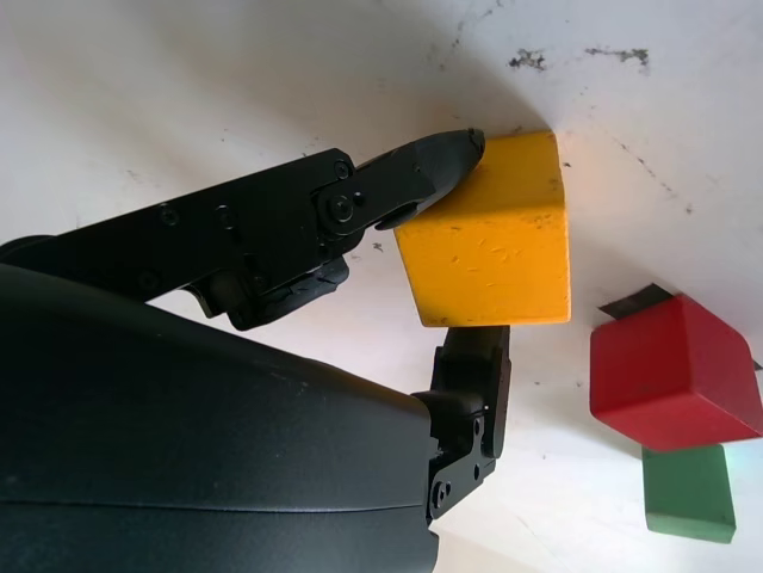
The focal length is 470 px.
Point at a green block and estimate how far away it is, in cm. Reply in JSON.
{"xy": [687, 492], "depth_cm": 28.6}
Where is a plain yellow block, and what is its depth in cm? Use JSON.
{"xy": [485, 253], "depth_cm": 12.5}
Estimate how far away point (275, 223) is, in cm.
8.8
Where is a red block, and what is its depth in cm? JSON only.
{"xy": [674, 384], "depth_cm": 18.0}
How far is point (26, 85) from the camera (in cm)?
20.9
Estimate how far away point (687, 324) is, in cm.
19.0
